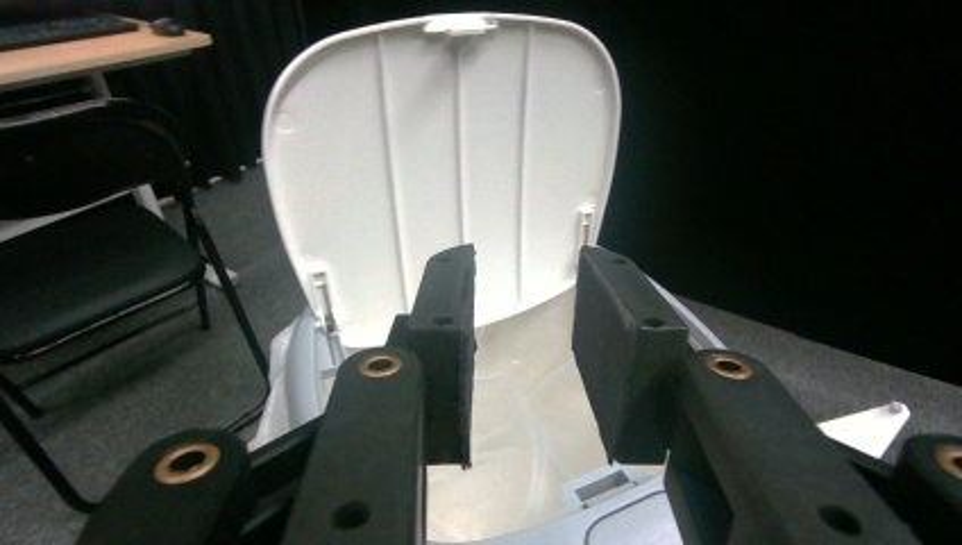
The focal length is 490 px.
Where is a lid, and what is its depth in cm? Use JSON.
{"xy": [443, 116], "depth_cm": 21.3}
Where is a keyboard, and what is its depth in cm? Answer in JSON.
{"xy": [37, 32], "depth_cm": 112.1}
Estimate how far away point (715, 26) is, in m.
1.054
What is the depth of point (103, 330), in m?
1.393
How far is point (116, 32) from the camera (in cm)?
121.2
